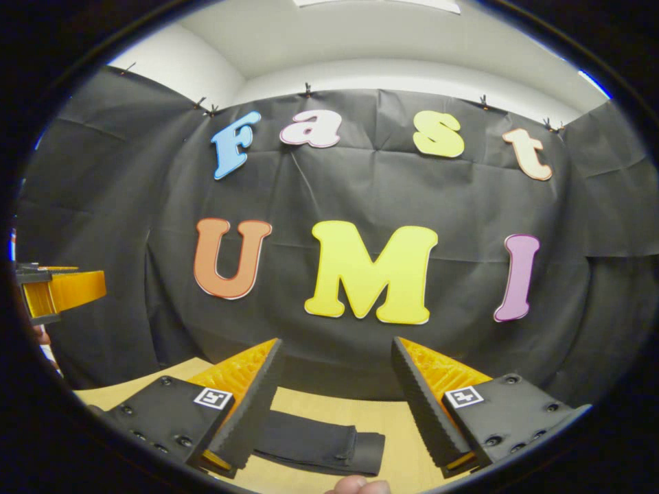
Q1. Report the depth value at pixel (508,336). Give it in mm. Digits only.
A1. 456

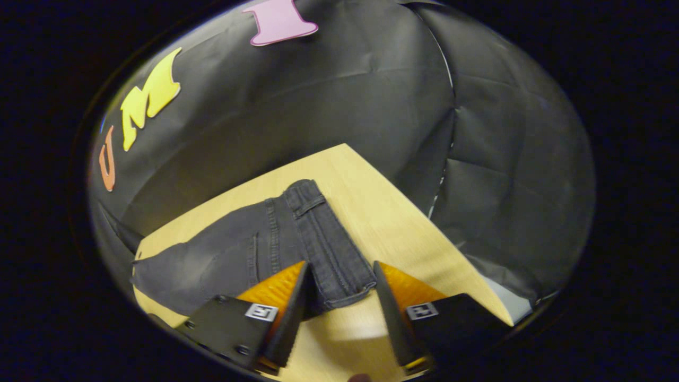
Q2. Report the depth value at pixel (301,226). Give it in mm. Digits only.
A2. 179

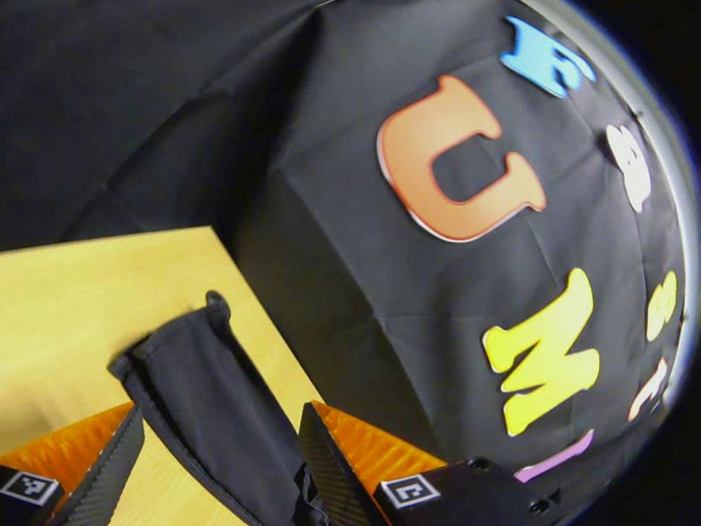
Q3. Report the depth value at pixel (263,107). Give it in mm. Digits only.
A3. 520

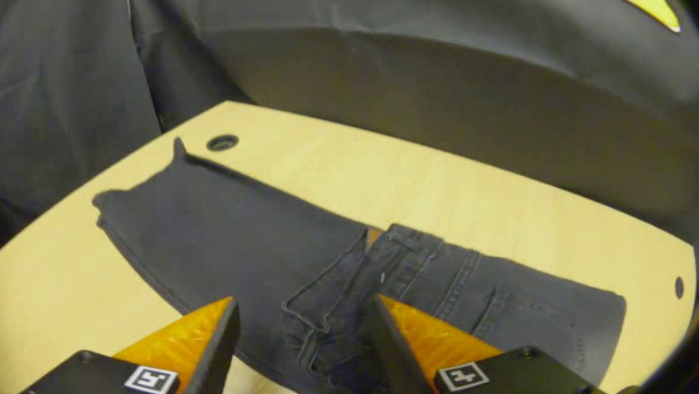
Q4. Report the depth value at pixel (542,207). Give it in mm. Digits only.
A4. 339

